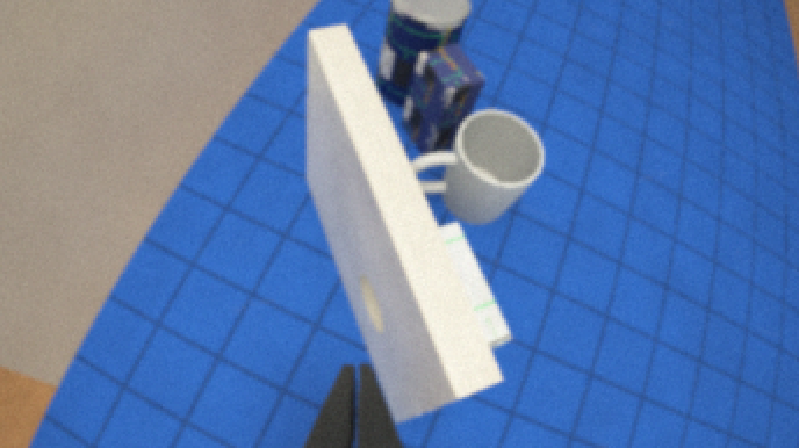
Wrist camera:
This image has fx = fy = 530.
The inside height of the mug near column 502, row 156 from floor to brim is 3.0 in.
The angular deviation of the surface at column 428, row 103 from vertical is 0°.
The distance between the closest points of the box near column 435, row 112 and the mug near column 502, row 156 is 0.6 in.
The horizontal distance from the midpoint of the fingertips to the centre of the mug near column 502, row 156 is 9.3 in.
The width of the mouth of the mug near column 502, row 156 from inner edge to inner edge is 2.6 in.
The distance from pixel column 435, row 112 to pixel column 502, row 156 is 3.0 in.
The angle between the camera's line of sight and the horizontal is 63°.
